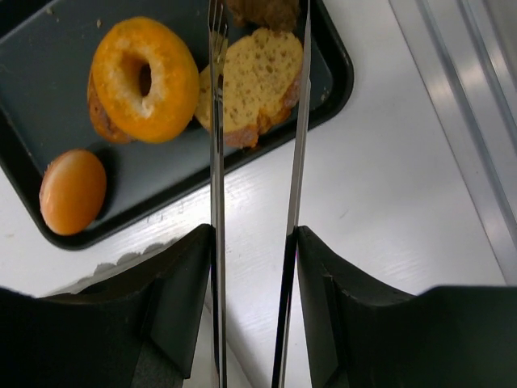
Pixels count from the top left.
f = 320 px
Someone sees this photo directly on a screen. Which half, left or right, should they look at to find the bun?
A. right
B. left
B
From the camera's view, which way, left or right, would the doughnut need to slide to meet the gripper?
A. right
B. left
A
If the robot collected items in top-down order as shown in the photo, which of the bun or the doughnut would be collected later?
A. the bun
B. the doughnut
A
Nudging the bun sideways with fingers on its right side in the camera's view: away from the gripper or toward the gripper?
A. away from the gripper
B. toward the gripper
A
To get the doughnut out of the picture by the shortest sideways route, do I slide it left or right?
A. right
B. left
B
